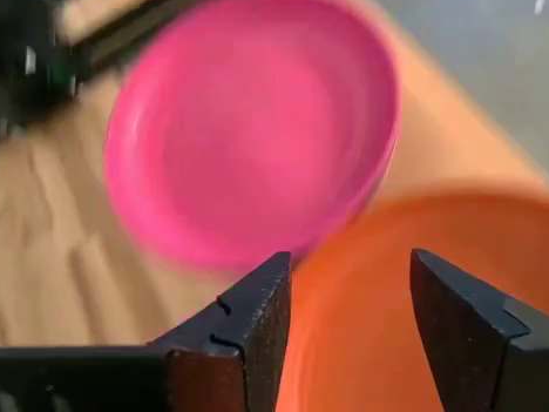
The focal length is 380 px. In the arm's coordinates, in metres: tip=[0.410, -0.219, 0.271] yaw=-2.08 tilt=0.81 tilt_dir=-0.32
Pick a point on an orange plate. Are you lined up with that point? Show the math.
Orange plate: at (496, 248)
Spot straight below the gripper: (372, 315)
Offset right in the picture ≈ 0.063 m
Offset up in the picture ≈ 0.028 m
Picture right, in the arm's axes = (cos(yaw), sin(yaw)) = (cos(-2.08), sin(-2.08)) = (-0.487, -0.873)
Picture up, in the arm's axes = (-sin(yaw), cos(yaw)) = (0.873, -0.487)
Move = offset right × picture right + offset up × picture up = 0.063 × (-0.487, -0.873) + 0.028 × (0.873, -0.487) = (-0.006, -0.069) m
New position = tip + move = (0.410, -0.219) + (-0.006, -0.069) = (0.404, -0.288) m
Length of the move = √((-0.006)² + (-0.069)²) = 0.069 m
Lined up (within 0.02 m)? 0.069 ≥ 0.02, so no
